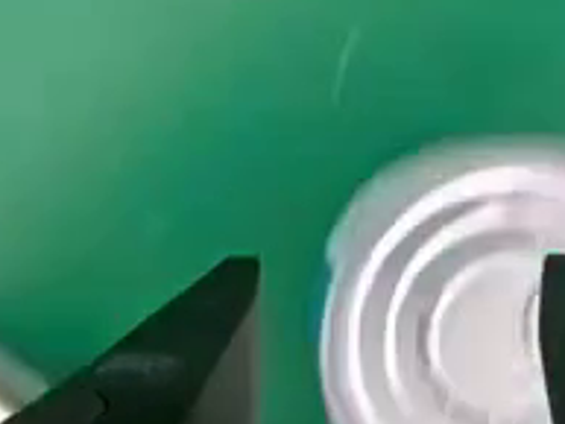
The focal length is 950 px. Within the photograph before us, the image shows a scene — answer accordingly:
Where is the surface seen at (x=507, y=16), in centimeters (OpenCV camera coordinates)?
(5.4, -4.7, 22.5)

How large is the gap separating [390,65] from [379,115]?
0.48 inches

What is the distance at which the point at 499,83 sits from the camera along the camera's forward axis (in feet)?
0.746

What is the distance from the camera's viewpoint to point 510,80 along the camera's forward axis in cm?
22.8

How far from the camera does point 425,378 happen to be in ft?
0.688

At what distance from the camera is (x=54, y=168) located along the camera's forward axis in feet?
0.731

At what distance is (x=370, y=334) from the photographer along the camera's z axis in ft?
0.683

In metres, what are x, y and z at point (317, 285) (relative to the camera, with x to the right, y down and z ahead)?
(0.009, 0.017, 0.232)

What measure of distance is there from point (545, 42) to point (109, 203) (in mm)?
112

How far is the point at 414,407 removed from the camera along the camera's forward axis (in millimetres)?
206

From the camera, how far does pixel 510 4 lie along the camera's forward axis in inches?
8.85

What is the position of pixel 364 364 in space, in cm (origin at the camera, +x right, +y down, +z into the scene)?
(1.8, 3.2, 20.6)

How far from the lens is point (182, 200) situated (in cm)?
22.6

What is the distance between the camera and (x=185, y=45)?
220 millimetres
